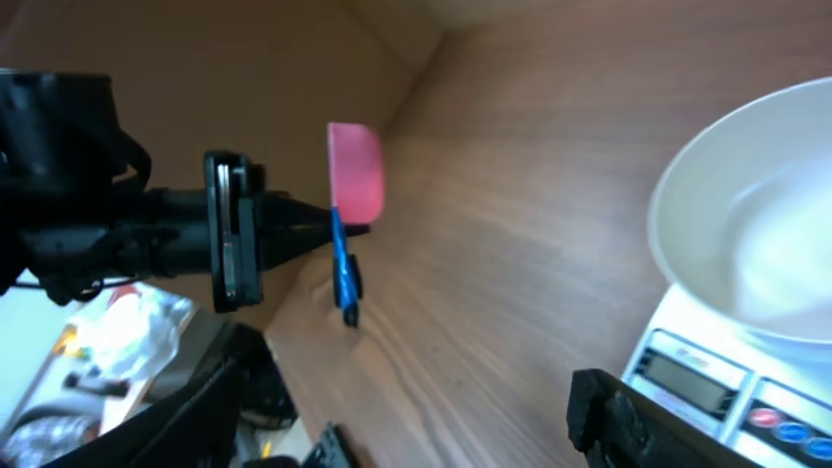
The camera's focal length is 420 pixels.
Relative to the gripper's fingertips, the scale @ (703, 389) is positioned 20.8 cm right, 15.5 cm down and 15.5 cm forward.
The approach depth from the fingertips to the bowl @ (762, 241) is about 19.8 cm.
The horizontal offset in the image from the tool tip to the bowl @ (762, 241) is 24.8 cm right.
The left-right offset of the scoop @ (356, 172) with respect to the end effector is 3.6 cm left.
The axial distance from the jaws to the scoop @ (356, 172) is 18.6 cm.
